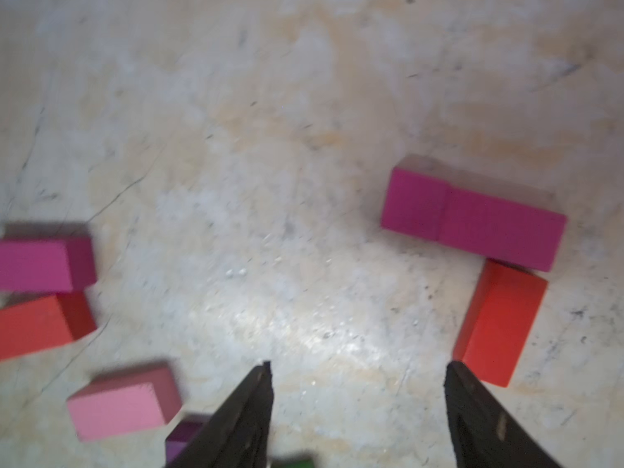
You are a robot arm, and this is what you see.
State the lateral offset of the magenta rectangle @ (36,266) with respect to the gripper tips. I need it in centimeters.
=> left 18.8
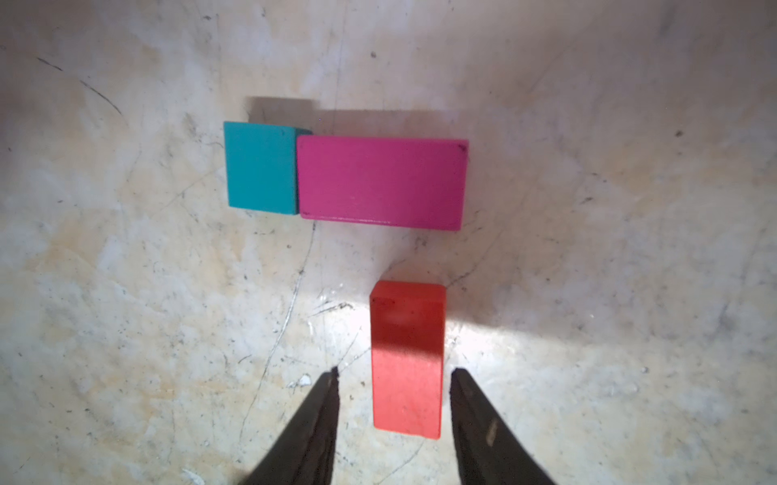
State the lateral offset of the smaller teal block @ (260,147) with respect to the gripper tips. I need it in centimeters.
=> left 5.0
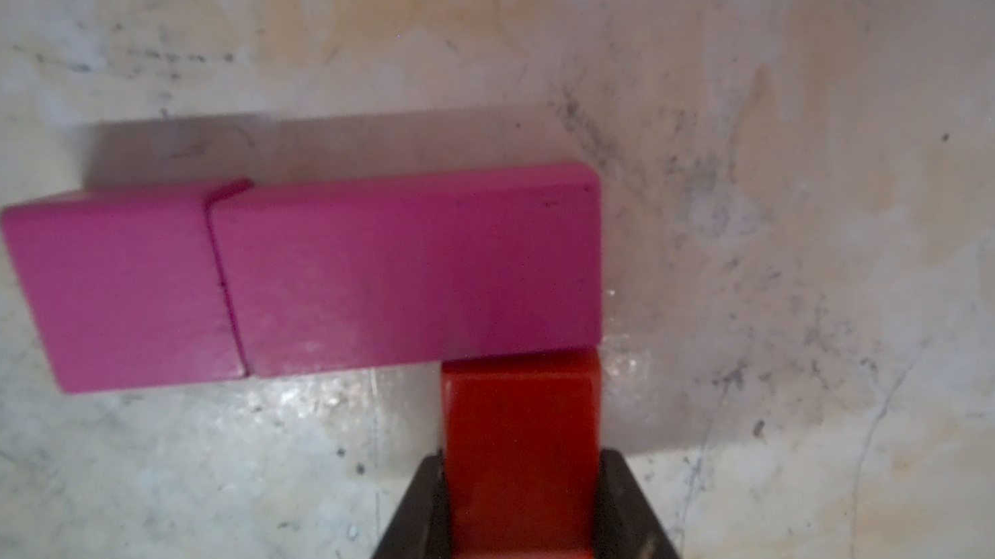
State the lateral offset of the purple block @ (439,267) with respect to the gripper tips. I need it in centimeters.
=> left 1.3
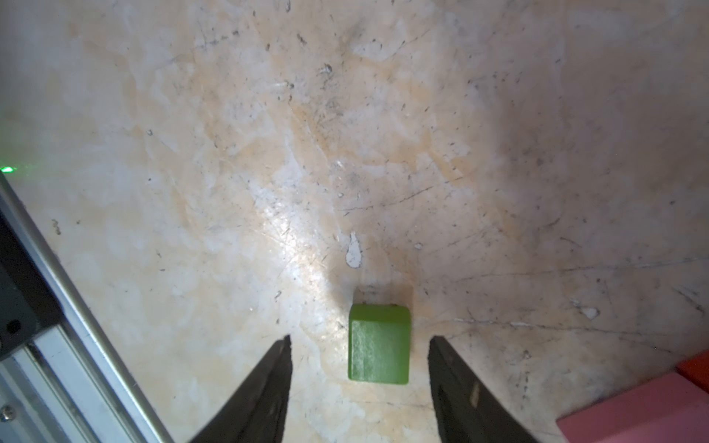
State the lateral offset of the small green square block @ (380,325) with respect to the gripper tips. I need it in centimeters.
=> right 1.1
